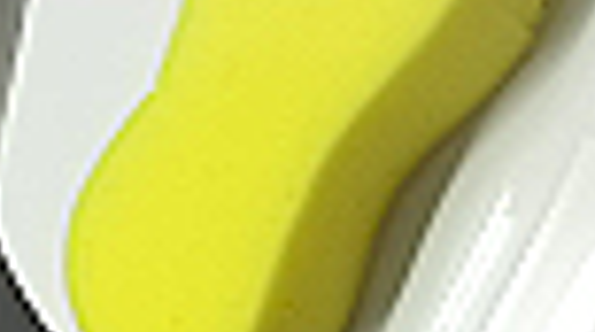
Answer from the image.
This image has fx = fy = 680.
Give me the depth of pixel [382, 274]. Looks like 10.3 inches.
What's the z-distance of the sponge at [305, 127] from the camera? The sponge at [305, 127] sits about 9.1 inches away.
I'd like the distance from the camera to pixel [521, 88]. Roughly 9.6 inches from the viewpoint.
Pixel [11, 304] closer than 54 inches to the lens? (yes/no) yes
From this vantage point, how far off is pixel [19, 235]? I'd estimate 18.1 inches.
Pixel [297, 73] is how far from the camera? The depth is 9.3 inches.
